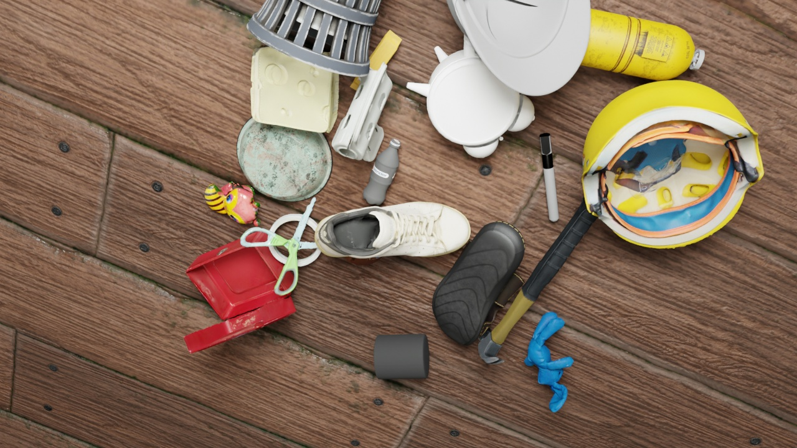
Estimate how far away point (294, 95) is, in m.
0.773
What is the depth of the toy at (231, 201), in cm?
94.1
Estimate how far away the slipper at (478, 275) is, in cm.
93.2
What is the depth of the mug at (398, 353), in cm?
103.5
